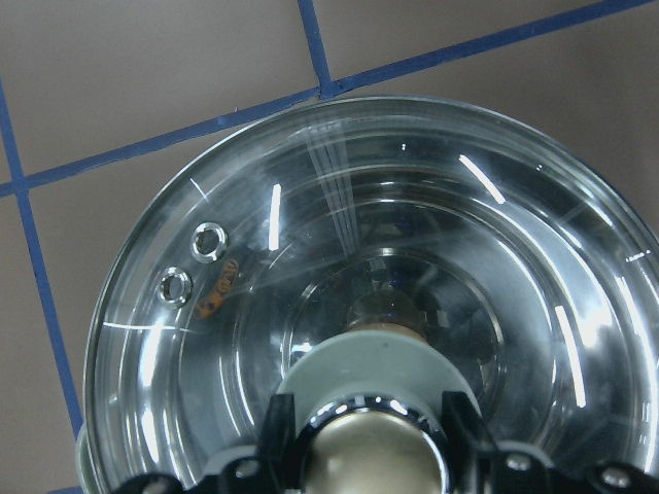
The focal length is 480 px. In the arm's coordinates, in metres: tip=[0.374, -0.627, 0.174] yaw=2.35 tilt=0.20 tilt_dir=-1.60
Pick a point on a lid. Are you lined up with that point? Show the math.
Lid: pixel (376, 226)
Where the gripper would land: (367, 422)
Offset right in the picture ≈ 0.000 m
Offset up in the picture ≈ 0.074 m
Picture right, in the arm's axes = (cos(yaw), sin(yaw)) = (cos(2.35), sin(2.35)) = (-0.703, 0.711)
Picture up, in the arm's axes = (-sin(yaw), cos(yaw)) = (-0.711, -0.703)
Move = offset right * picture right + offset up * picture up = 0.000 * (-0.703, 0.711) + 0.074 * (-0.711, -0.703) = (-0.053, -0.052) m
Goal = tip + move = (0.374, -0.627) + (-0.053, -0.052) = (0.321, -0.679) m
Length of the move = sqrt((-0.053)^2 + (-0.052)^2) = 0.074 m
Lined up (within 0.02 m)? 0.074 >= 0.02, so no
